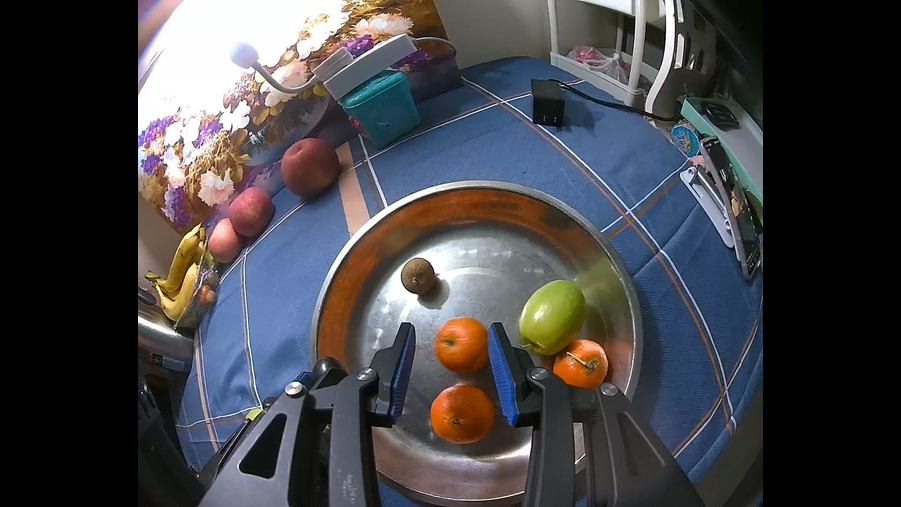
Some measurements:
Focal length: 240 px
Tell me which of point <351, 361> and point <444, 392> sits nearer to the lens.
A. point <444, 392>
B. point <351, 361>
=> A.
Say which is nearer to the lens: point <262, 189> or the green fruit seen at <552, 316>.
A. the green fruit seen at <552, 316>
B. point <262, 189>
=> A.
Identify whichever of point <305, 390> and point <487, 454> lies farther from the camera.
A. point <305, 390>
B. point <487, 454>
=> B.
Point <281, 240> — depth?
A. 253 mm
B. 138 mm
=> A.
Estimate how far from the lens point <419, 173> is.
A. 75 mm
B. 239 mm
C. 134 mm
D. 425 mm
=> B.
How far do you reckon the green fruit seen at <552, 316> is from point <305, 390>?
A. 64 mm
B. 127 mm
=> B.
